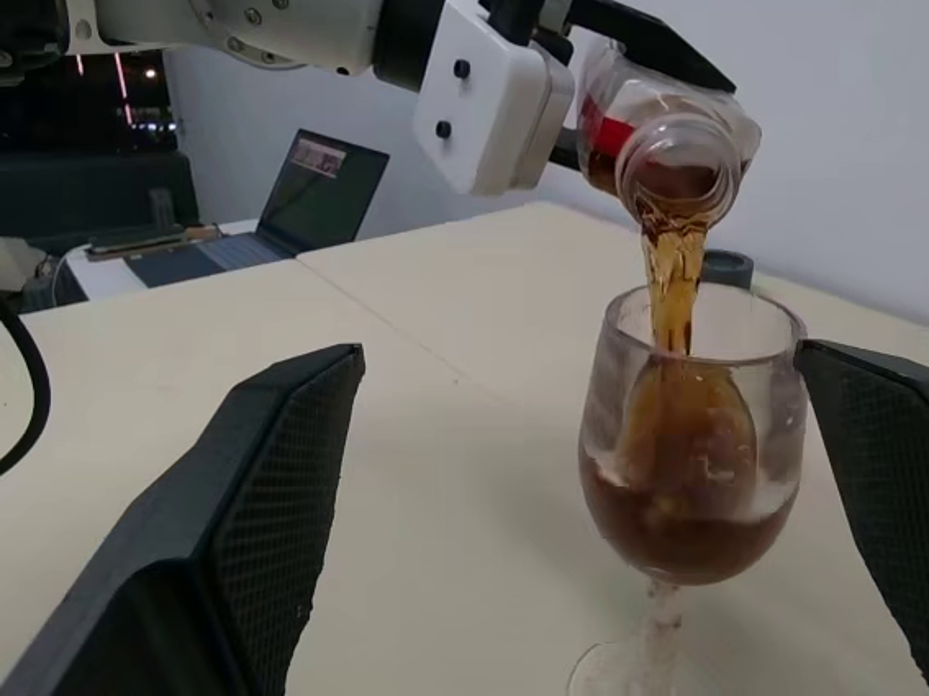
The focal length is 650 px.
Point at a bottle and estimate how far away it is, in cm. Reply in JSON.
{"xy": [667, 146], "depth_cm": 18.0}
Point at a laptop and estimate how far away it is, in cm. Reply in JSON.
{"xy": [330, 179], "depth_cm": 108.7}
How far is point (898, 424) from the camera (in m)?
0.077
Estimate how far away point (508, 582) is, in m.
0.320
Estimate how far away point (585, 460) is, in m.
0.217
